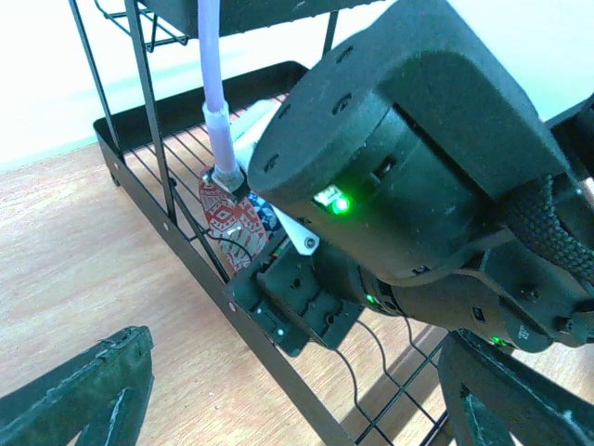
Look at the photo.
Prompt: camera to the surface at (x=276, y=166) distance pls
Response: approximately 99 mm

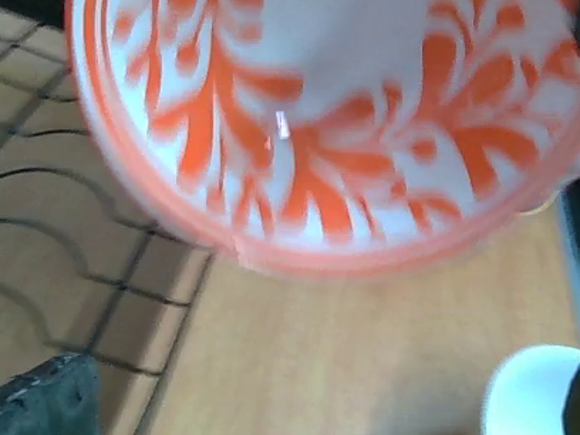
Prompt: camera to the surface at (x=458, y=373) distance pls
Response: approximately 312 mm

